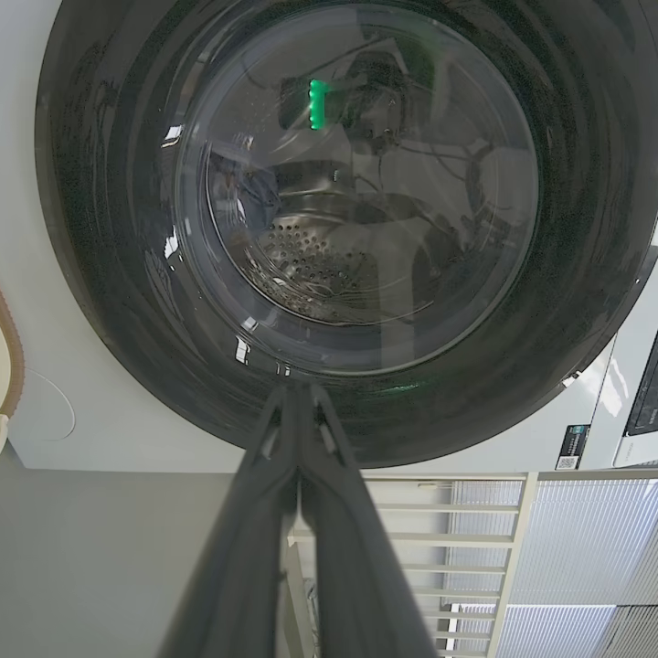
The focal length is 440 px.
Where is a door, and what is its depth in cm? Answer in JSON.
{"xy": [111, 275], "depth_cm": 34.4}
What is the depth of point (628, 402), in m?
0.403
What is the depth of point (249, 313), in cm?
40.3
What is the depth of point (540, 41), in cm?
26.3
